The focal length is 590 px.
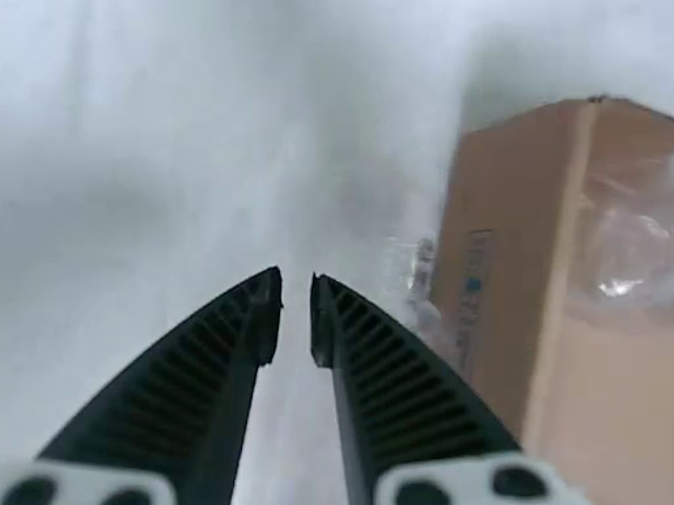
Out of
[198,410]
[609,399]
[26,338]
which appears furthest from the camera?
[609,399]

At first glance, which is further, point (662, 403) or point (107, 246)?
point (662, 403)

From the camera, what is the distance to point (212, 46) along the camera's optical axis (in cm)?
17.1

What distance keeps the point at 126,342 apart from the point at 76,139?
5.6 centimetres

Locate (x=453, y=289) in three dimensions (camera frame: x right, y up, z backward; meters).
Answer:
(0.034, -0.011, -0.175)

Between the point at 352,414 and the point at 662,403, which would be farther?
the point at 662,403

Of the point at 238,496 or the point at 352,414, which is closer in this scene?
the point at 352,414

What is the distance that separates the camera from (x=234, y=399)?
108mm

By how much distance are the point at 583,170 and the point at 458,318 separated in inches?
2.08

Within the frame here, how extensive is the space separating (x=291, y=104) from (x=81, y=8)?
0.063 meters

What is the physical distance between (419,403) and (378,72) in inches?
4.85

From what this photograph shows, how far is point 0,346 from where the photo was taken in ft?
0.490

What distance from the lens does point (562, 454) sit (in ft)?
0.675

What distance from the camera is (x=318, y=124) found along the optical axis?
181mm

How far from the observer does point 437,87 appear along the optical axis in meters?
0.196

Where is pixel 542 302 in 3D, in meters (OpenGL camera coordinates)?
(0.047, -0.011, -0.136)

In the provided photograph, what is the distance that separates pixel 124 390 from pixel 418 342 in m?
0.053

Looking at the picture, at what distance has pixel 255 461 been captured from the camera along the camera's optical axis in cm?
16.9

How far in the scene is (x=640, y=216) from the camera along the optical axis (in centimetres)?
21.6

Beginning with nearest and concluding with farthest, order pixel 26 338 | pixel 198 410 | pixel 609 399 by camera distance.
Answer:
pixel 198 410 < pixel 26 338 < pixel 609 399

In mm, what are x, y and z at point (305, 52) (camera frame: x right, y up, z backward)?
(-10, 62, -181)

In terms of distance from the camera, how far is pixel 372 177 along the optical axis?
18.6 centimetres

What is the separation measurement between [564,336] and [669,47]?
0.126 m
